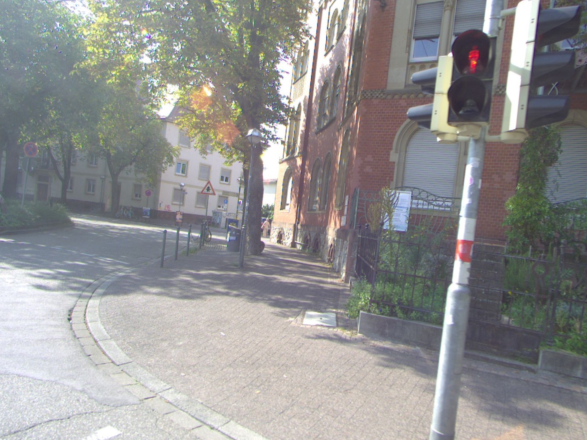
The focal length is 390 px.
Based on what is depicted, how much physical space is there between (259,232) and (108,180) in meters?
36.3

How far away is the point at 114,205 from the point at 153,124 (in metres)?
9.43

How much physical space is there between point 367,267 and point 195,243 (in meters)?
13.5

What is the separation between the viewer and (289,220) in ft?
76.5

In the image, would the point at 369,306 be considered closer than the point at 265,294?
Yes

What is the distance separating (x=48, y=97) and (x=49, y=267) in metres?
12.8

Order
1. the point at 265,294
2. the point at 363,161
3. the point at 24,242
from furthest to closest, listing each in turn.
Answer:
the point at 24,242
the point at 363,161
the point at 265,294

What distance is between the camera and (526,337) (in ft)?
14.8

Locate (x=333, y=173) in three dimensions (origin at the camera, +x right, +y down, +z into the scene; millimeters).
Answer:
(1723, -1920, 16968)

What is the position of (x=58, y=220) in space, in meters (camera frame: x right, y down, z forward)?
(-11.96, 0.05, 20.55)

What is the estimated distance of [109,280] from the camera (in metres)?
8.03

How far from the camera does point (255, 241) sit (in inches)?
577

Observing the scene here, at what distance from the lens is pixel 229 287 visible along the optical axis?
807 centimetres

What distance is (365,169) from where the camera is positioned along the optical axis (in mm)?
11525

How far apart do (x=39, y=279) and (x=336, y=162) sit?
10957mm

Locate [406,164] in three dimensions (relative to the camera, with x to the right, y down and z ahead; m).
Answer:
(3.24, -1.52, 11.18)

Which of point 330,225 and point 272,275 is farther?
point 330,225

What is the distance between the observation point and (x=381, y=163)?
11.3 meters

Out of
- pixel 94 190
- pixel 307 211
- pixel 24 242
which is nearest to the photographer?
pixel 24 242

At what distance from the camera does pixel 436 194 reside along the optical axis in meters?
10.7

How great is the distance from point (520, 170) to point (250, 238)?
30.5ft

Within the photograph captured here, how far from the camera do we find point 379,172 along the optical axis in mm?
11264

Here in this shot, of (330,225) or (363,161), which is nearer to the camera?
(363,161)
